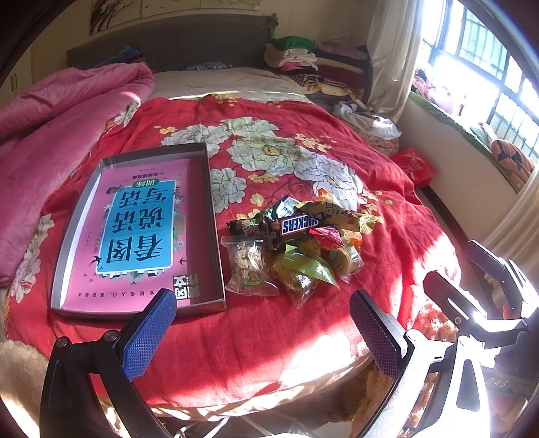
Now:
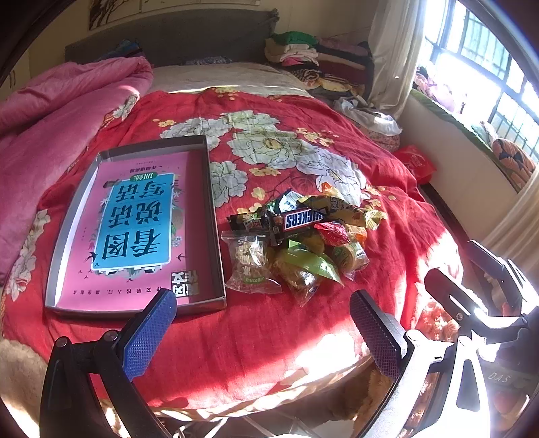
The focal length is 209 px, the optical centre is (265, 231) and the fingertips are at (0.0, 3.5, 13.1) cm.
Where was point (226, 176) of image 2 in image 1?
[226, 182]
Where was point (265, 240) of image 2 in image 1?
[263, 245]
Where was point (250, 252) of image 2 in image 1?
[248, 256]
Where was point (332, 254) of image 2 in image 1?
[328, 258]
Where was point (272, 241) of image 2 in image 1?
[269, 246]
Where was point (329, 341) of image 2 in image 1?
[325, 341]
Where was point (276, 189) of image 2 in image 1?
[274, 195]
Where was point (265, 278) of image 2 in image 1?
[263, 281]
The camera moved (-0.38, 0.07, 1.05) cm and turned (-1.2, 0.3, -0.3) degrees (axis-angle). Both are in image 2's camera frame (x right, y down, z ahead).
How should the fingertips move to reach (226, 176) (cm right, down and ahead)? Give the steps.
In image 1: (226, 182)
Lens distortion: small
Without the rotation = (226, 182) rotated by (1.2, -0.3, 0.3) degrees = (225, 177)
Disparity in x = 225 - 226 = -1 px, too small to triangulate
Depth by eye ≈ 32.1 cm
Right of the camera ≈ -6.1 cm
Down from the camera ≈ -8.8 cm
Offset = (right, down, depth) - fingertips = (-6.1, -8.8, 32.1) - (0.0, 3.5, 13.1) = (-6.1, -12.3, 19.0) cm
Would closing now pinch that exact spot? no
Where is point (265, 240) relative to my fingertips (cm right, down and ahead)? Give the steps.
In image 1: (263, 245)
Lens distortion: small
Without the rotation = (263, 245) rotated by (1.2, -0.3, 0.3) degrees = (262, 241)
Disparity in x = 262 - 265 = -3 px, too small to triangulate
Depth by eye ≈ 23.0 cm
Right of the camera = (x - centre x) × depth / focal length = (265 - 265) × 23.0 / 209 = 0.0 cm
Down from the camera = (y - centre y) × depth / focal length = (240 - 231) × 23.0 / 209 = 1.0 cm
Offset = (right, down, depth) - fingertips = (0.0, 1.0, 23.0) - (0.0, 3.5, 13.1) = (0.0, -2.5, 9.9) cm
Would closing now pinch that exact spot? no
